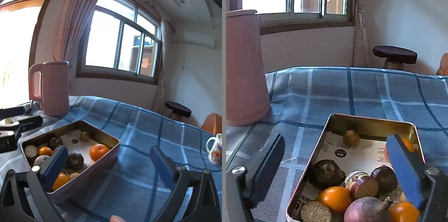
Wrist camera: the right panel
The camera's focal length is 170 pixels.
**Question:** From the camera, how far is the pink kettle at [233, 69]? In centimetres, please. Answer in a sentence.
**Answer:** The camera depth at the pink kettle at [233, 69] is 27.6 cm.

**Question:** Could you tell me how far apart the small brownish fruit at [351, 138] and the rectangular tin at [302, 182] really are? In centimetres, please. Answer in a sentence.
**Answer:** A string stretched from the small brownish fruit at [351, 138] to the rectangular tin at [302, 182] would measure 12.1 cm.

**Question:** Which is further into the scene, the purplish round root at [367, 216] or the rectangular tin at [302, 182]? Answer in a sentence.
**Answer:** For the purplish round root at [367, 216] versus the rectangular tin at [302, 182], the deeper object is the rectangular tin.

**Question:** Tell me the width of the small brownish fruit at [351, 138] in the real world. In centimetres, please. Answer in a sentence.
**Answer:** The real-world width of the small brownish fruit at [351, 138] is close to 2.8 cm.

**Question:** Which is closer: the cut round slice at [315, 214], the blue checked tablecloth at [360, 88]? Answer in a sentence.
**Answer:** In the depth comparison of the cut round slice at [315, 214] and the blue checked tablecloth at [360, 88], the closer one is the cut round slice.

